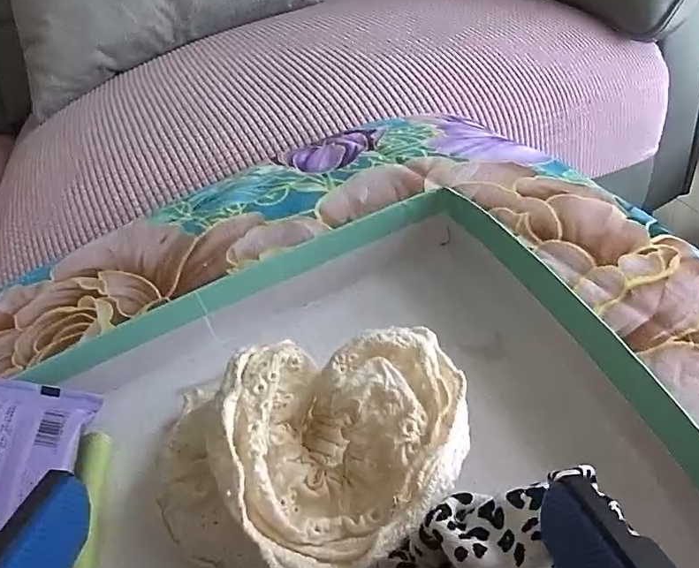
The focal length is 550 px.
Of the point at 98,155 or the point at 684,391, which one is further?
the point at 98,155

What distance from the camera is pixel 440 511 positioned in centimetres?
12.9

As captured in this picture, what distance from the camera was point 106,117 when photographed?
1.708ft

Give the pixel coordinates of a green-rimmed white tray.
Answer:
(610,329)

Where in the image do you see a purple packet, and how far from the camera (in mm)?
[9,462], 177 mm

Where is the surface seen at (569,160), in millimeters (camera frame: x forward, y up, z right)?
(533, 132, 233)

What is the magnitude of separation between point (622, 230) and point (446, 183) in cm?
10.3

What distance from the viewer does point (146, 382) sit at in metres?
0.229

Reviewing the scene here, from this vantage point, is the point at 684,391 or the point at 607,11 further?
the point at 607,11

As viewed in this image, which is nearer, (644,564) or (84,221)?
(644,564)

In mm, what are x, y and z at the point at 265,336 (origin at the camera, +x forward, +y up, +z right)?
(235, -23, -37)

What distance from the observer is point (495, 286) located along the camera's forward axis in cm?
22.4

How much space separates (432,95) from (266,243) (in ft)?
0.791

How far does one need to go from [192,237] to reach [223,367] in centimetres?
12.0

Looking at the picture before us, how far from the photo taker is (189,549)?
0.150 m

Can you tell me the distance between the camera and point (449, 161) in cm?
32.2

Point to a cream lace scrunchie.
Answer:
(327,453)

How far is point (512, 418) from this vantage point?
18.3 cm

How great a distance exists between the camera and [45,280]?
32.4cm

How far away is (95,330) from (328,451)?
7.09 inches
